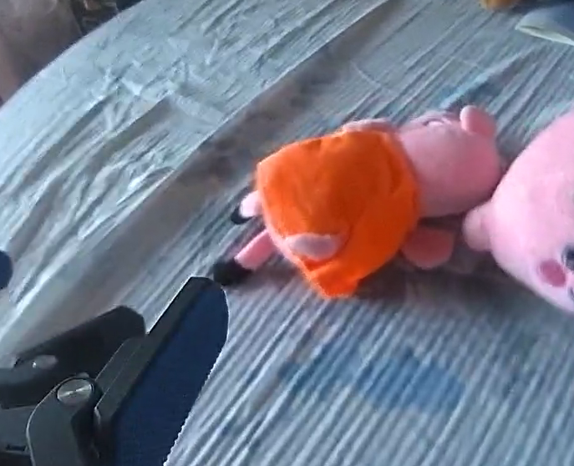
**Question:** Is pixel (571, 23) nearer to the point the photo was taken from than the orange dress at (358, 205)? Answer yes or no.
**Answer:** No.

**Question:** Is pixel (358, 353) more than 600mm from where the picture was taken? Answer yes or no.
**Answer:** No.

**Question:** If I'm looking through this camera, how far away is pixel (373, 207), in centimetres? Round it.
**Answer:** About 33cm.

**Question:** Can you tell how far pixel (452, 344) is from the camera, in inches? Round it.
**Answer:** About 13in.

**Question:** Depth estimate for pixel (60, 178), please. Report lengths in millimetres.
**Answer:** About 563mm.

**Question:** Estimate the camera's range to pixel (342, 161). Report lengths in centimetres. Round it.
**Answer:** About 35cm.

